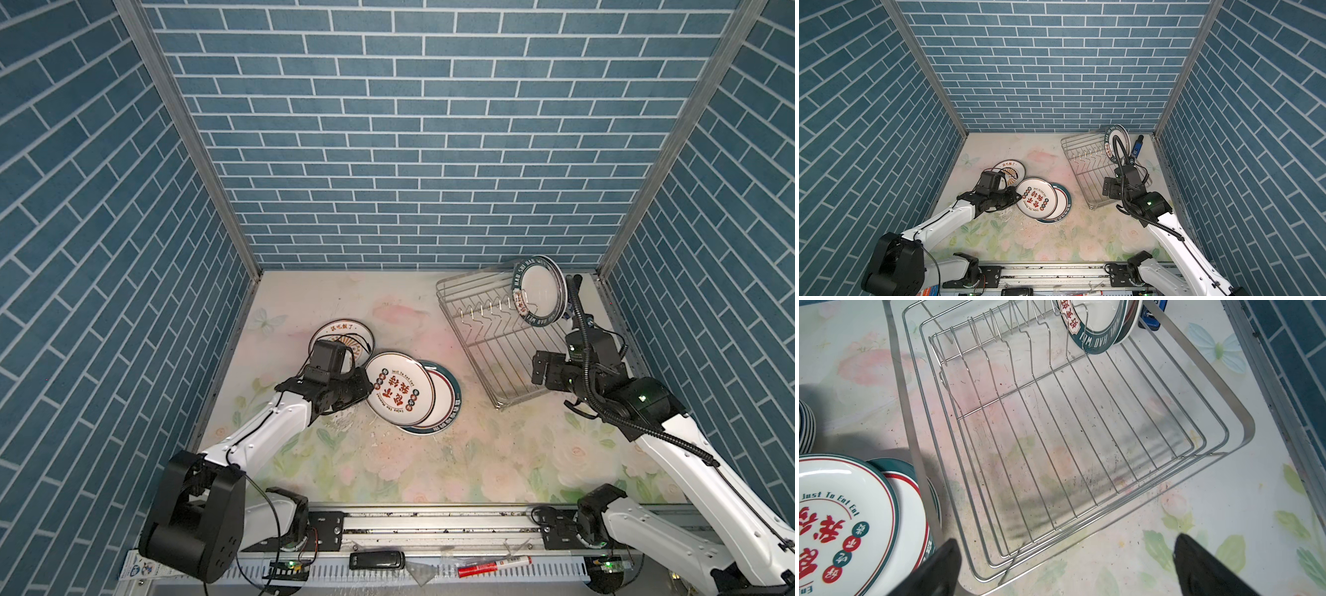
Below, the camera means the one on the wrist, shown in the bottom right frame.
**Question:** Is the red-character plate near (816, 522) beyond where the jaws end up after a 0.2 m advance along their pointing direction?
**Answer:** No.

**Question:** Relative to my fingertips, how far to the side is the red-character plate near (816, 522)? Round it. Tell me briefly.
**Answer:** Around 0.33 m left.

